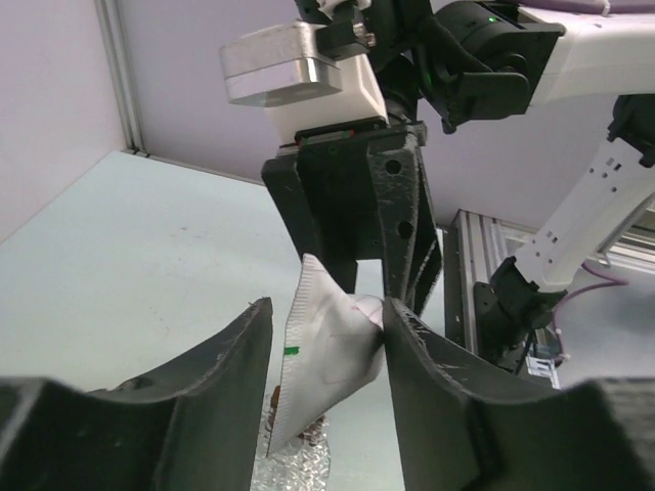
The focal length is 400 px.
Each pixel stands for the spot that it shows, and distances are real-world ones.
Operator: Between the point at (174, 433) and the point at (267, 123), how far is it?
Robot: Looks like 79 cm.
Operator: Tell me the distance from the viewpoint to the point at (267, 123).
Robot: Somewhere near 79 cm.
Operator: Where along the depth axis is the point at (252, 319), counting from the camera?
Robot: 12 cm or so.
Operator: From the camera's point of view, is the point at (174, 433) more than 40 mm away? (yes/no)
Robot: Yes.
